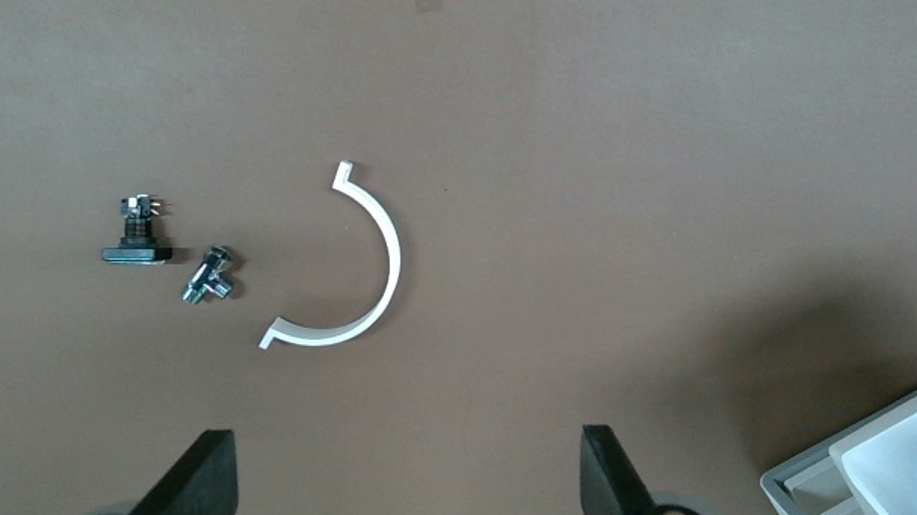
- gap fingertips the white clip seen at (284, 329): 42 centimetres
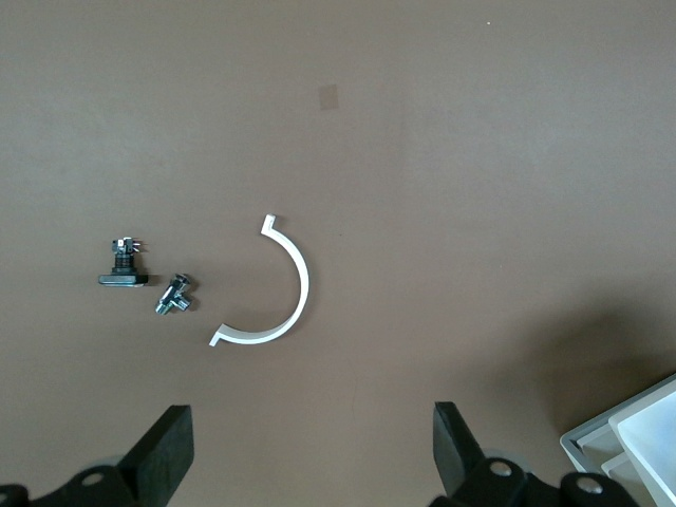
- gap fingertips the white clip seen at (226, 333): 42 centimetres
